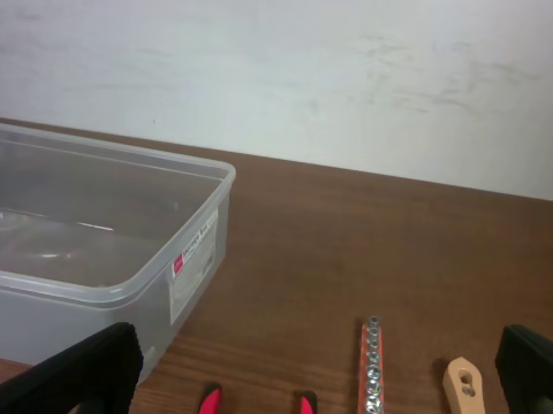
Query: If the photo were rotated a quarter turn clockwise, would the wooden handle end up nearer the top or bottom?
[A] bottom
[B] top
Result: A
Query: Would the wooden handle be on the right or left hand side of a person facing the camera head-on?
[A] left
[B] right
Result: A
